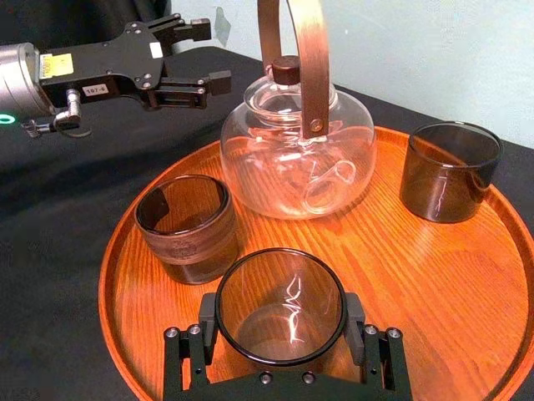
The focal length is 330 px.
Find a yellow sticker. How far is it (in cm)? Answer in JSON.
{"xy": [54, 66], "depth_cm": 26.2}
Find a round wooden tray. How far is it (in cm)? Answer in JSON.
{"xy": [453, 284], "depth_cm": 22.9}
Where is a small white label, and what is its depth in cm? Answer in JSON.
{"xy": [95, 89], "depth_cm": 27.0}
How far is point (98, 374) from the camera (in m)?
0.21
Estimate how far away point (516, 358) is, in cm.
18.7
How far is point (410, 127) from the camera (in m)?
0.40
